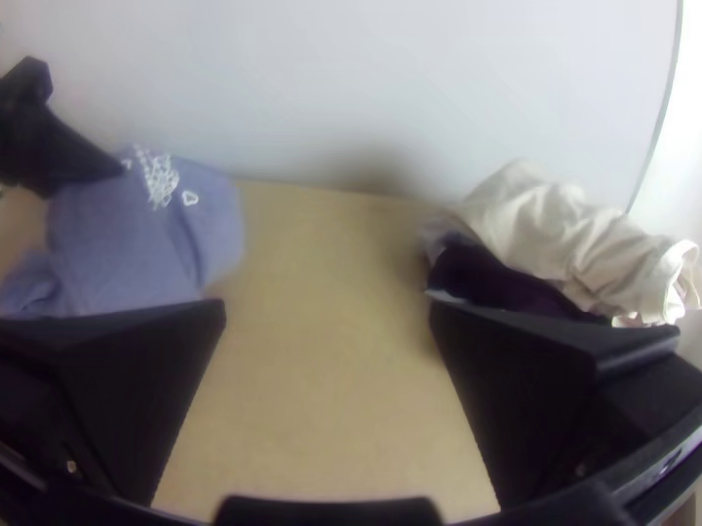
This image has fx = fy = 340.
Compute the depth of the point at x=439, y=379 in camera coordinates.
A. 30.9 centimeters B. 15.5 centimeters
A
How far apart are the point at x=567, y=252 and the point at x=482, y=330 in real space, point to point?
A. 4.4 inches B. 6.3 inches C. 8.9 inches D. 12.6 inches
C
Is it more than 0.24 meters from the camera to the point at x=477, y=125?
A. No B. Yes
B
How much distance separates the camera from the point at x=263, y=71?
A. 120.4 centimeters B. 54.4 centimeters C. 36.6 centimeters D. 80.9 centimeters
B
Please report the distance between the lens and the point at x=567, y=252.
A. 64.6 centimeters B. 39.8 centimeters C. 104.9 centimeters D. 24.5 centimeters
D
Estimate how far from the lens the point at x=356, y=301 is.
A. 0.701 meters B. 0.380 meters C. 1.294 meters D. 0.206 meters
B
